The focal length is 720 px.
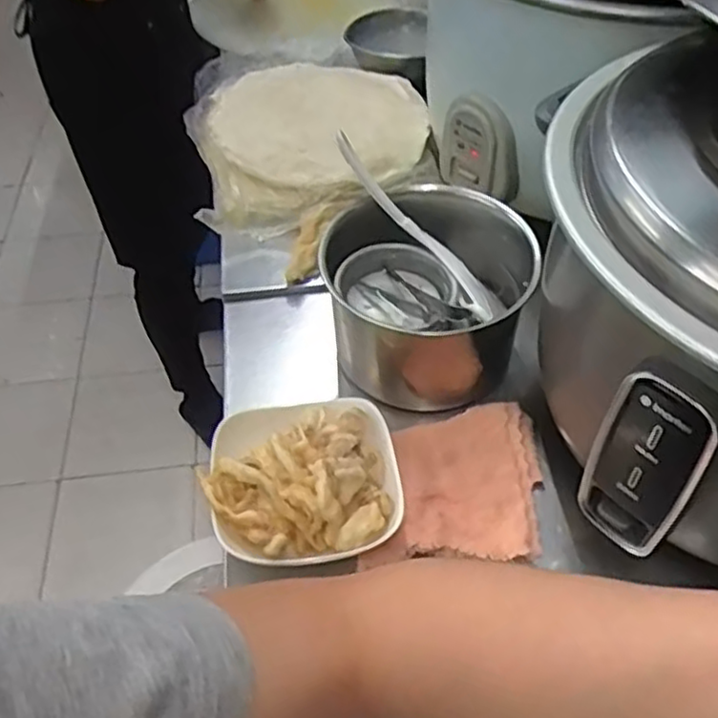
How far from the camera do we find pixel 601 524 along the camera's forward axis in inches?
21.39

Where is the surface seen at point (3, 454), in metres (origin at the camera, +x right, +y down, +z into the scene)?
(-0.839, 0.224, 1.693)

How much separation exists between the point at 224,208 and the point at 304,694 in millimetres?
663

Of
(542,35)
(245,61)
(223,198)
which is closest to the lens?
(542,35)

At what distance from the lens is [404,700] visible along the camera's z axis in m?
0.285

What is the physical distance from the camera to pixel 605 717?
262 millimetres

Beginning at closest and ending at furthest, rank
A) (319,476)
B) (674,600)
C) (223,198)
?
(674,600) → (319,476) → (223,198)

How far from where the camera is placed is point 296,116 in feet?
2.922

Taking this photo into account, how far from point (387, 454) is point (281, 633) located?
33.2 centimetres

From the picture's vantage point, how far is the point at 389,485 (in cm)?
59.2

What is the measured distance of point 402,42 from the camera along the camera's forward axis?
3.829 feet

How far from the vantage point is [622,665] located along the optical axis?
0.852 ft

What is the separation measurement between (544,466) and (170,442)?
1161 mm

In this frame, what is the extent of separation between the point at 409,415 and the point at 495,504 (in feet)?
0.395

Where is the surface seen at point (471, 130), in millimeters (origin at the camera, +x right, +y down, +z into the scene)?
(118, -240, 752)

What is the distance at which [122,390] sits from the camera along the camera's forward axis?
1713mm

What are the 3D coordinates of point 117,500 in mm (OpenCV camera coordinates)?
(-542, 319, 1614)

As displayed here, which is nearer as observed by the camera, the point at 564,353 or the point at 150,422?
the point at 564,353

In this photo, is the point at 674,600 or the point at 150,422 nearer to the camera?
the point at 674,600

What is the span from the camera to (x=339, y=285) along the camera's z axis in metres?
0.688

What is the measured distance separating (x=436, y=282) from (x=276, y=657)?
45.5 centimetres

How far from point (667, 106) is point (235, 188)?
1.653ft
